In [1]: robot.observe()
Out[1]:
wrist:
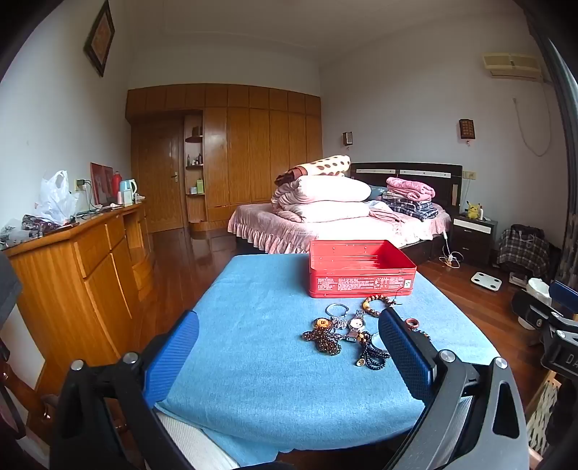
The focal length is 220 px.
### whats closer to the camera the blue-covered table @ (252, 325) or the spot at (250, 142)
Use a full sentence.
For the blue-covered table @ (252, 325) versus the spot at (250, 142), closer to the camera is the blue-covered table @ (252, 325).

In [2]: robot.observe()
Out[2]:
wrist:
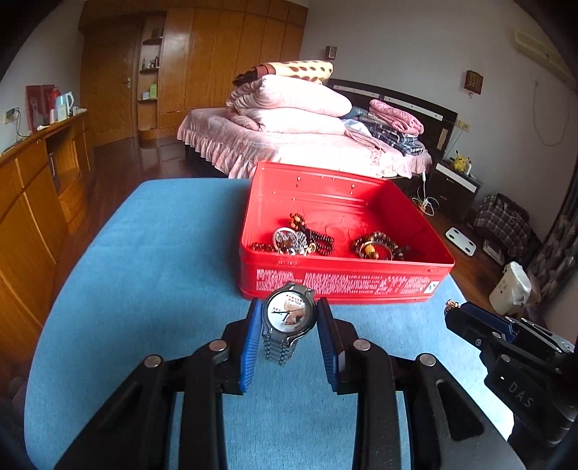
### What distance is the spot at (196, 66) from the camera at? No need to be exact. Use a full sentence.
The spot at (196, 66) appears at a camera distance of 7 ft.

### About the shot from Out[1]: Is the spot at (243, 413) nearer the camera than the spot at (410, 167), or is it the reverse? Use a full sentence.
Checking the spot at (243, 413) against the spot at (410, 167), the one with less depth is the spot at (243, 413).

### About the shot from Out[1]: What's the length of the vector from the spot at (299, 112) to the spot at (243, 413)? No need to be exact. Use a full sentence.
The real-world distance between the spot at (299, 112) and the spot at (243, 413) is approximately 14 ft.

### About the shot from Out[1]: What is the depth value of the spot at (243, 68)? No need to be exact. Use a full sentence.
The z-distance from the camera to the spot at (243, 68) is 9 ft.

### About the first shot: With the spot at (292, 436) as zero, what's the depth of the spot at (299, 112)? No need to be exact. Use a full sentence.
Measured from the camera, the spot at (299, 112) sits behind the spot at (292, 436) by 11 ft.

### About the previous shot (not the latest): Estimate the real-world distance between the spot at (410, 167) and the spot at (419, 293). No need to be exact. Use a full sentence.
The estimated distance from the spot at (419, 293) to the spot at (410, 167) is 9 ft.

